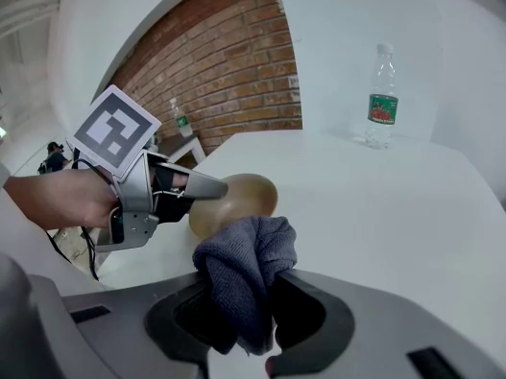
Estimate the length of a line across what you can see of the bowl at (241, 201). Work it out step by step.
Physical size ≈ 12.0 cm
Edges: (188, 218), (275, 186)
Apparent size = √((275 − 188)² + (218 − 186)²) = 93 px
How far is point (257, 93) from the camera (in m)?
0.545
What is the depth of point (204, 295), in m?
0.073
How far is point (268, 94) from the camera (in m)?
0.532
